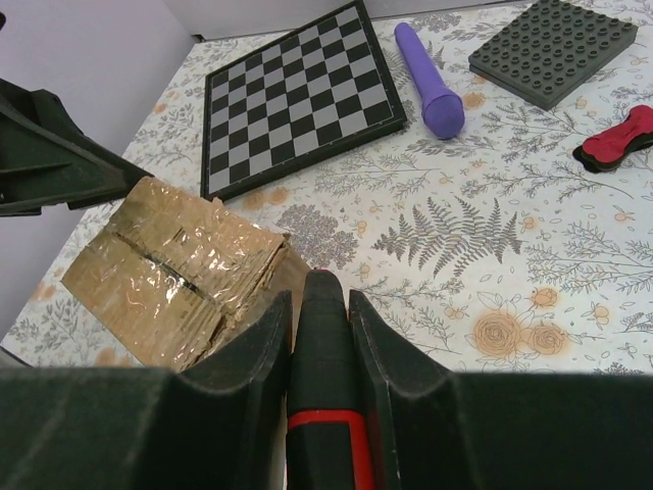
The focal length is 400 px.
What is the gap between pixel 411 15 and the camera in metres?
0.644

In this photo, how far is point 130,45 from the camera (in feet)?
2.634

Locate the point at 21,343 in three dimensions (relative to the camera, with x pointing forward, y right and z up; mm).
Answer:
(638, -491, -151)

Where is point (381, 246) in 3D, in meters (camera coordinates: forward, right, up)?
(0.461, 0.062, 0.003)

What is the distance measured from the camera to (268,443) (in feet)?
0.271

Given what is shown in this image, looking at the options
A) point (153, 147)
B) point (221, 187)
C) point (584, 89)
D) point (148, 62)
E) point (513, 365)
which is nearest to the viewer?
point (513, 365)

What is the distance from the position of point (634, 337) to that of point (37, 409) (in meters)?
0.410

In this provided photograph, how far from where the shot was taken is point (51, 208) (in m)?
0.724

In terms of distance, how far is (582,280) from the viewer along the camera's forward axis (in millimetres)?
363

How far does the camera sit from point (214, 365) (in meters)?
0.081

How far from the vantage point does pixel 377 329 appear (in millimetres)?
106

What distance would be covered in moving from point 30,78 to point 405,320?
2.392ft

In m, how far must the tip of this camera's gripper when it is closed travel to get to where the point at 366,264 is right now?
0.312

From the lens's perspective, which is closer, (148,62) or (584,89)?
(584,89)

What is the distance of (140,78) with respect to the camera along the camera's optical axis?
833mm

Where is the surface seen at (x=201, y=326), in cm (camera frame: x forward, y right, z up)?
(23.4, -7.3, -4.5)

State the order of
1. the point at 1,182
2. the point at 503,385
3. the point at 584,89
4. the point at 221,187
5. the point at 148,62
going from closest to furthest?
the point at 503,385
the point at 1,182
the point at 584,89
the point at 221,187
the point at 148,62

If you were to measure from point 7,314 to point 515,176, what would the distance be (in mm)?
827

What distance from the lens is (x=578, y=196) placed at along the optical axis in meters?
0.399

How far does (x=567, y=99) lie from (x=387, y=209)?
0.240 metres

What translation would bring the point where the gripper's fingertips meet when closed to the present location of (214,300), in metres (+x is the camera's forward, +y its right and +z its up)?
(0.090, -0.066, -0.011)

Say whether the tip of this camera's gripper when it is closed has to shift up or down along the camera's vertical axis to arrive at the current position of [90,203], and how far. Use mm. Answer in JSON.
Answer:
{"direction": "up", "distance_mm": 58}

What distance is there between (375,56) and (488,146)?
23.4 cm

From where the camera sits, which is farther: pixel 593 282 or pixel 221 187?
pixel 221 187

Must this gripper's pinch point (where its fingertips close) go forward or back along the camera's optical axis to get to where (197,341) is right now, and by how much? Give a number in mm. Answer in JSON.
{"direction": "forward", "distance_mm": 81}

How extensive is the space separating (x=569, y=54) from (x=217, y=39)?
71.3cm

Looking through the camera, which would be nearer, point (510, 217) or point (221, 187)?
point (510, 217)
